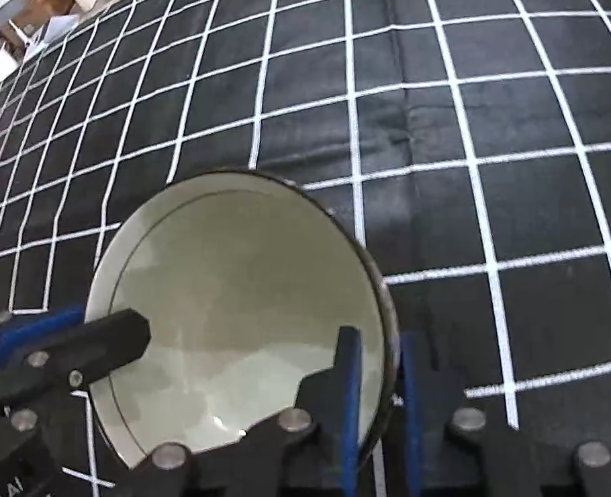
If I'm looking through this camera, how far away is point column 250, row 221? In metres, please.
Approx. 0.133 metres.

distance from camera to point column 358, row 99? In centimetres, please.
Approx. 18.4 centimetres.

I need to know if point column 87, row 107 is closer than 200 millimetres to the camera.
No.

